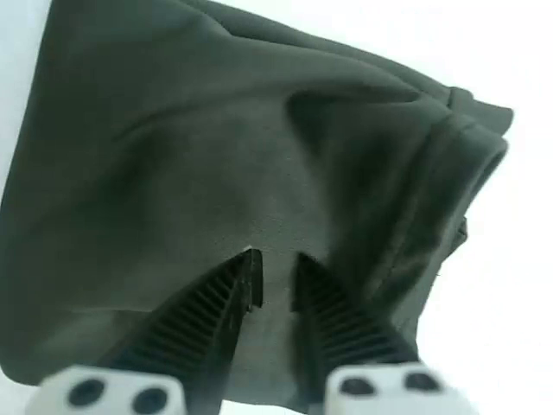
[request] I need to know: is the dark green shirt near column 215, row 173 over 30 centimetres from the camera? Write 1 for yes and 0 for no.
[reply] 0
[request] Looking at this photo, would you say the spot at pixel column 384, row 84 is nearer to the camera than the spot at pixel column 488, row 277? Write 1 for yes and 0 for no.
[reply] 1
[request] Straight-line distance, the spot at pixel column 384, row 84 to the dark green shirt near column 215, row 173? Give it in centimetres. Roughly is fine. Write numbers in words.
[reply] Seven centimetres.
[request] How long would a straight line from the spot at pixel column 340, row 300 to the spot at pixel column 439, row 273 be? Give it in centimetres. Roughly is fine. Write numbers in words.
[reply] Ten centimetres.
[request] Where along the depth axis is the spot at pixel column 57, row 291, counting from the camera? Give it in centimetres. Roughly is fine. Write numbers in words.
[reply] Sixteen centimetres.
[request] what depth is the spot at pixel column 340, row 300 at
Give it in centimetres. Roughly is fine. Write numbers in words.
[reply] Eleven centimetres.
